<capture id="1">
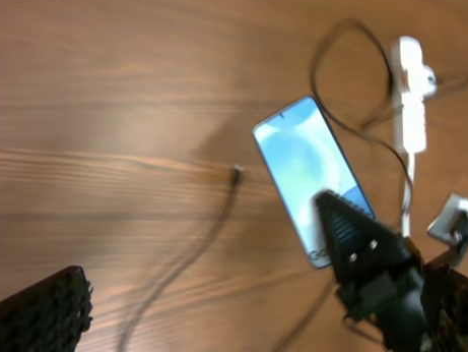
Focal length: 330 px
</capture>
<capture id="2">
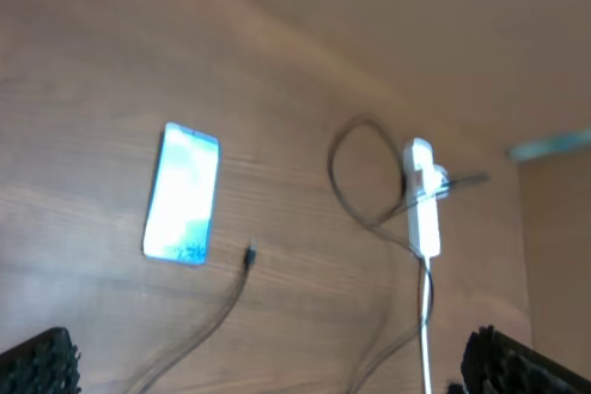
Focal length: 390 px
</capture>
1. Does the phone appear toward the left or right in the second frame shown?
left
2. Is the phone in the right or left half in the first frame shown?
right
